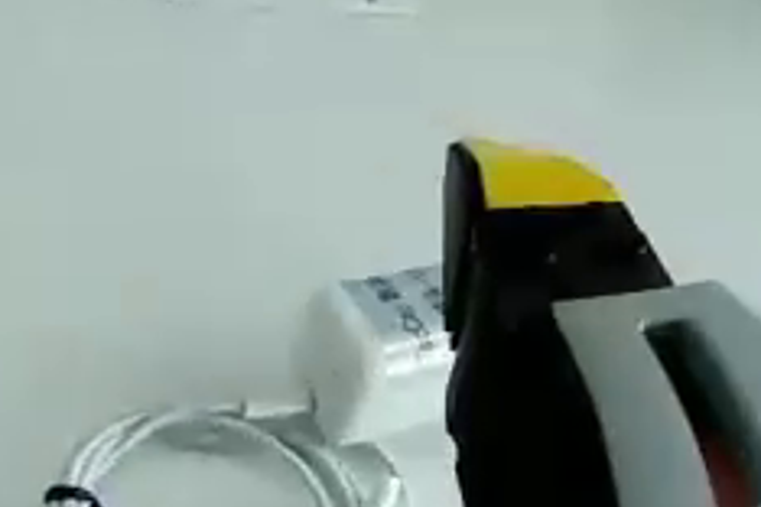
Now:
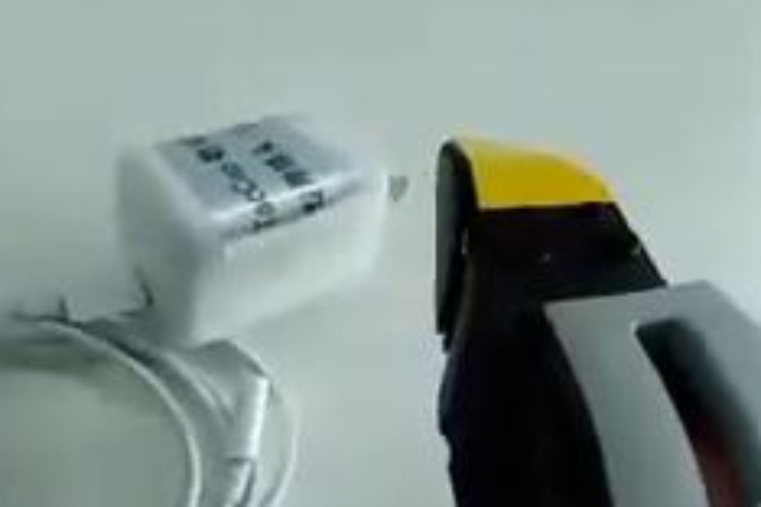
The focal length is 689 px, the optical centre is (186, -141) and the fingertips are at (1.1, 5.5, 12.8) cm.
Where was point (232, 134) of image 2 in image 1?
[408, 277]
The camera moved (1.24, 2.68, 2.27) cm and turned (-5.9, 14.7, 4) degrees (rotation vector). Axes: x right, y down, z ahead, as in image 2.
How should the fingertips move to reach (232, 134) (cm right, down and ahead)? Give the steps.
Same point in image 1: (408, 277)
Lens distortion: too large to triangulate
Estimated depth ≈ 13.9 cm
Right of the camera ≈ 1.0 cm
Down from the camera ≈ 5.9 cm
From the fingertips = (right, down, depth) - fingertips = (1.0, 5.9, 13.9) - (1.1, 5.5, 12.8) = (-0.1, 0.4, 1.1) cm
Between the fingers? maybe
